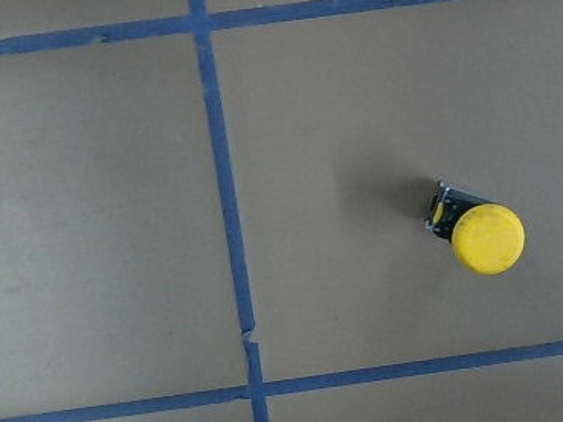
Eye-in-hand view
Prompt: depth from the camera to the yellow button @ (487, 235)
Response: In camera coordinates, the yellow button @ (487, 235) has a depth of 0.367 metres.

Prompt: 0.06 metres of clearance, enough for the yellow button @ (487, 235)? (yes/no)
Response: Yes

